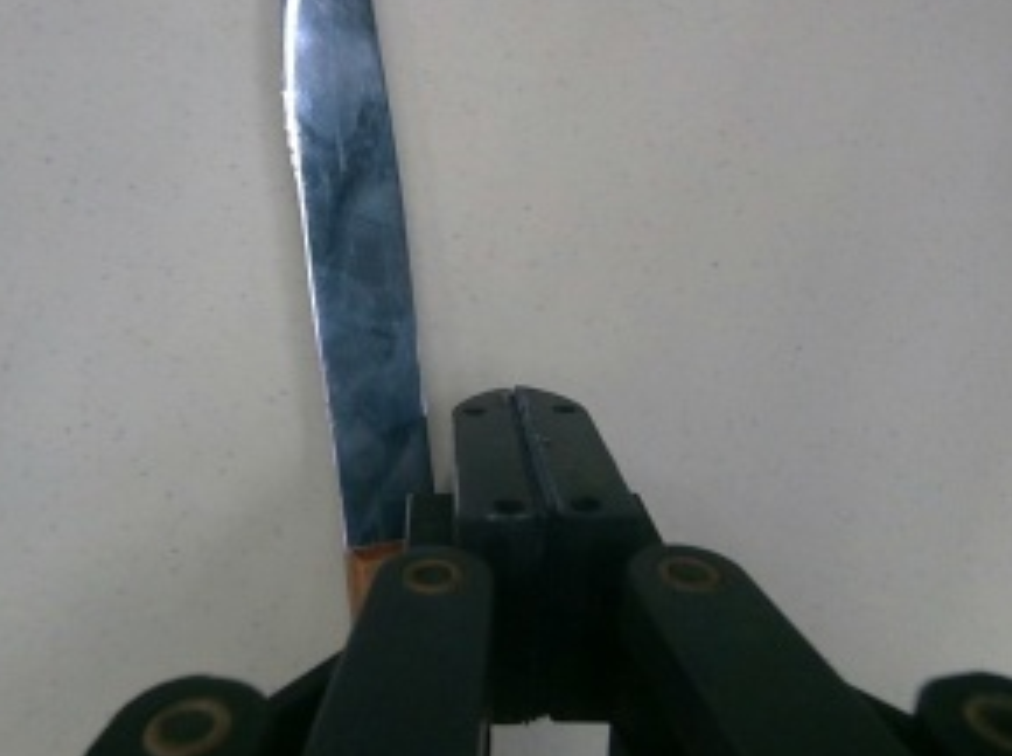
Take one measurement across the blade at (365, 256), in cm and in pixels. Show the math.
Actual span ≈ 1.5 cm
Edges: (309, 264), (406, 251)
Span in pixels = √((406 − 309)² + (264 − 251)²) = 98 px
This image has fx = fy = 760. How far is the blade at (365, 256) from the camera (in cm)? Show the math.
Depth = focal length × actual span / span in pixels = 760 × 1.5 / 98 = 11.6 cm
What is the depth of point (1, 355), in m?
0.105
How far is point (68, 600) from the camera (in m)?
0.102
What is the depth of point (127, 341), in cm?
10.8
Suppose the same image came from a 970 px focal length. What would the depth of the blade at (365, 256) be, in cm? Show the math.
Depth = focal length × actual span / span in pixels = 970 × 1.5 / 98 = 14.8 cm
